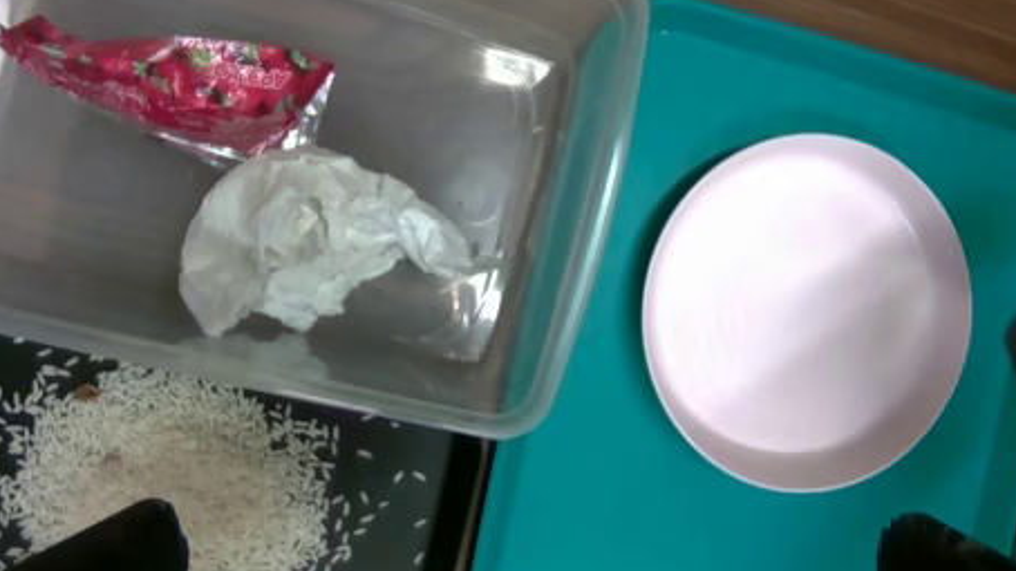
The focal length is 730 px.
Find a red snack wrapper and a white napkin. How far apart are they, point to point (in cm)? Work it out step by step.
Red snack wrapper: pixel (227, 95), depth ~ 32.6 cm
White napkin: pixel (305, 225), depth ~ 32.3 cm
Difference in the image plane ~ 6.9 cm
Depth difference = 32.6 - 32.3 = 0.3 cm
Total distance = sqrt(difference in the image plane**2 + depth difference**2) = sqrt(6.9**2 + 0.3**2) = 6.9 cm
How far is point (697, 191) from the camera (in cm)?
37.2
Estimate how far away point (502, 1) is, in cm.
34.0
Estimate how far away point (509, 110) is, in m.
0.371
